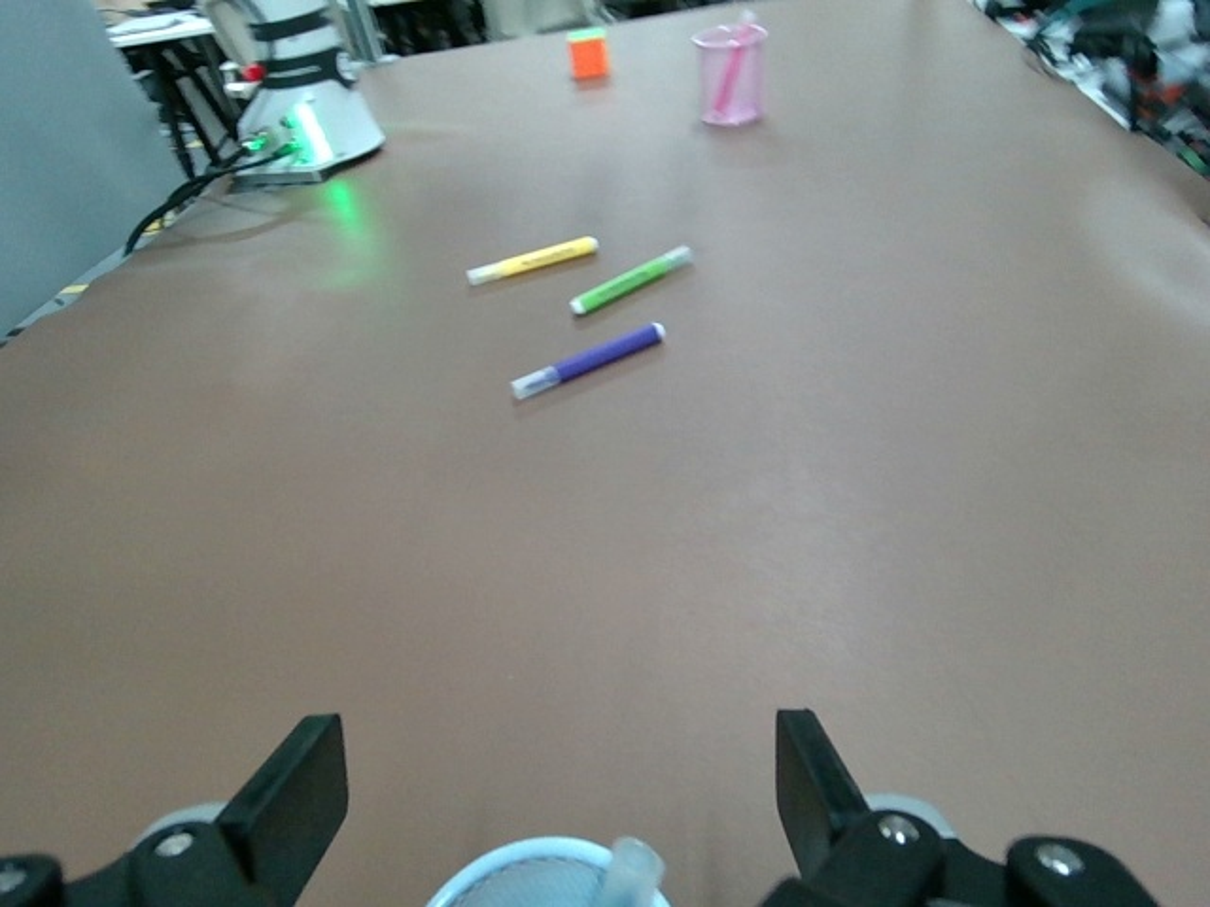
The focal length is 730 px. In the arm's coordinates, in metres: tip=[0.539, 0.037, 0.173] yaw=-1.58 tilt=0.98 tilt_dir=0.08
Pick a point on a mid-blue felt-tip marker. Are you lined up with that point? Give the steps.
Mid-blue felt-tip marker: pixel (632, 868)
Spot straight below the gripper: (612, 866)
Offset right in the image ≈ 0.006 m
Offset up in the image ≈ -0.002 m
Image right, in the arm's axes = (cos(yaw), sin(yaw)) = (cos(-1.58), sin(-1.58)) = (-0.009, -1.000)
Image up, in the arm's axes = (-sin(yaw), cos(yaw)) = (1.000, -0.009)
Move = offset right * image right + offset up * image up = 0.006 * (-0.009, -1.000) + (-0.002) * (1.000, -0.009) = (-0.002, -0.006) m
Goal = tip + move = (0.539, 0.037) + (-0.002, -0.006) = (0.537, 0.031) m
Length of the move = sqrt((-0.002)^2 + (-0.006)^2) = 0.006 m
Lined up (within 0.02 m)? 0.006 < 0.02, so yes
